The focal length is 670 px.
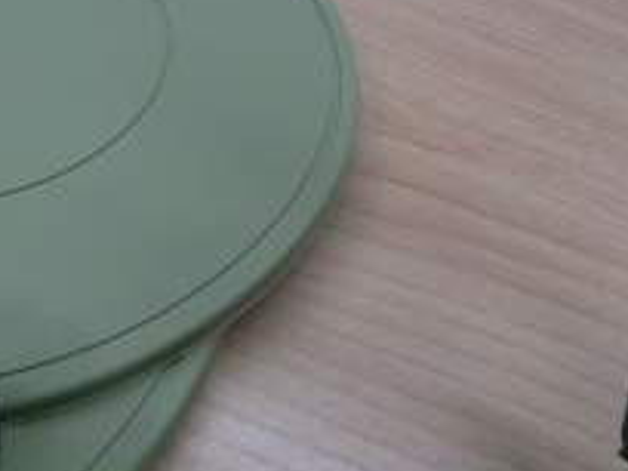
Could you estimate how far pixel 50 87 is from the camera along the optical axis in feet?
0.43

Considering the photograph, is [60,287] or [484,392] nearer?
[60,287]

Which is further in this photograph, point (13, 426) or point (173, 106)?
point (173, 106)

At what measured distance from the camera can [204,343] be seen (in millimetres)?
111

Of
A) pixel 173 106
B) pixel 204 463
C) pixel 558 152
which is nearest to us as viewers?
pixel 204 463

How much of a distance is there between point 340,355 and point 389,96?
0.227 ft

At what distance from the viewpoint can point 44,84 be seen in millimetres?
130

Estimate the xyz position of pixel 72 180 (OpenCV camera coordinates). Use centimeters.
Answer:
(-4.1, -1.0, 11.2)

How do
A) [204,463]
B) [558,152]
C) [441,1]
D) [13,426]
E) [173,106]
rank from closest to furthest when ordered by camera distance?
1. [13,426]
2. [204,463]
3. [173,106]
4. [558,152]
5. [441,1]

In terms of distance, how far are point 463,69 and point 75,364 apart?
0.12 metres

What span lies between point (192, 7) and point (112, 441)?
0.10 meters

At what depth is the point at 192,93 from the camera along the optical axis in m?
0.13

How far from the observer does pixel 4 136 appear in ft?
0.40

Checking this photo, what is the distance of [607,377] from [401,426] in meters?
0.04

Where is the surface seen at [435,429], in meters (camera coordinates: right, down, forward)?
(0.021, 0.033, 0.115)

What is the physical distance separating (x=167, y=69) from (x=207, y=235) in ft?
0.14

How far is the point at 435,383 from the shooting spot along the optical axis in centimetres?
12.0

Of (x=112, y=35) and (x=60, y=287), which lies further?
(x=112, y=35)

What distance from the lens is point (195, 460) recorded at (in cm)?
10.6

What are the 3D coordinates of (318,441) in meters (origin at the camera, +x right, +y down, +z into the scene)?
(0.001, 0.035, 0.111)

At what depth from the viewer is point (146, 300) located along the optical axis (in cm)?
10.3

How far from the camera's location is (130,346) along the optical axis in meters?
0.10

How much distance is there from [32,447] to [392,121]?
105 mm
